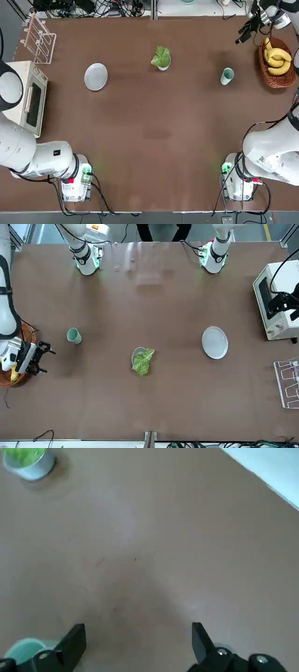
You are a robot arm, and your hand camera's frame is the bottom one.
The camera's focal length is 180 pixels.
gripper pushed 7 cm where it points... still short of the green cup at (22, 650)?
Yep
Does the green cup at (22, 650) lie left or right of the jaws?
Left!
